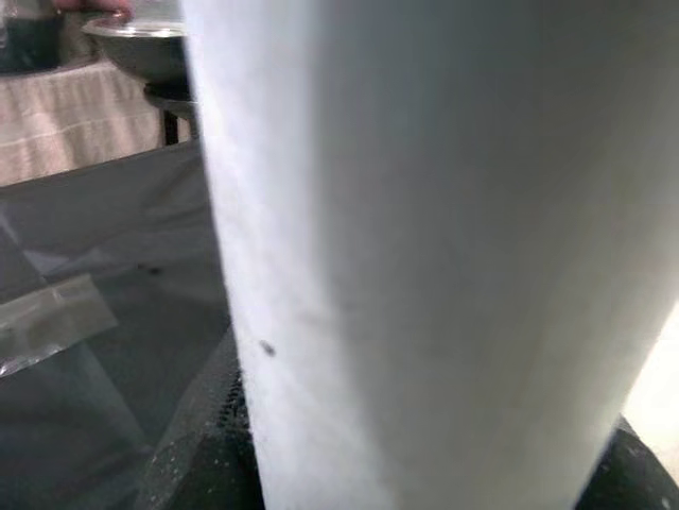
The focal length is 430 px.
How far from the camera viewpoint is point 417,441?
0.190 feet

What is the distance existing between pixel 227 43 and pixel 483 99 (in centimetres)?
2.8

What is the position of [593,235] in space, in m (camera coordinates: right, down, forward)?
(0.028, -0.002, 0.048)

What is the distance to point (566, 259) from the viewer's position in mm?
48

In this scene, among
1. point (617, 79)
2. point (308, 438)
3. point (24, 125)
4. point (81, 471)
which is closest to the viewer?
point (617, 79)

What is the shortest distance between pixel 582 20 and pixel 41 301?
0.302 metres

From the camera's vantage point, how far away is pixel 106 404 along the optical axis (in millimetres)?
204

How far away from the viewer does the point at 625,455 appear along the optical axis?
0.063 m

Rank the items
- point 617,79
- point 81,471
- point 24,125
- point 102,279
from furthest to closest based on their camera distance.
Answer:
1. point 24,125
2. point 102,279
3. point 81,471
4. point 617,79

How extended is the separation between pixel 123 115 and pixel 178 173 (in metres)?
0.489

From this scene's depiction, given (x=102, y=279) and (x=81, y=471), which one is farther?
(x=102, y=279)

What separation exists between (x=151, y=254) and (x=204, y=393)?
25.7cm

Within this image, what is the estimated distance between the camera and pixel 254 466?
69 millimetres

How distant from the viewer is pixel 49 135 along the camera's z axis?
2.347ft

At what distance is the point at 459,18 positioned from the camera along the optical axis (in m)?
0.039

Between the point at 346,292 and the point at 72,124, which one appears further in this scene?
the point at 72,124

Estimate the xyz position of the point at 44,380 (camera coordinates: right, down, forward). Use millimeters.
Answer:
(-147, 65, 213)

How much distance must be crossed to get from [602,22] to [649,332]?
4.5 centimetres

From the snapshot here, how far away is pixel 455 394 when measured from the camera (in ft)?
0.180

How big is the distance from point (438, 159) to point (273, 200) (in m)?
0.020

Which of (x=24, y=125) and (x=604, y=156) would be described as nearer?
(x=604, y=156)

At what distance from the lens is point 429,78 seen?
0.136 feet

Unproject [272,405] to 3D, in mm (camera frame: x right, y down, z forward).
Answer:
(-10, 23, 63)
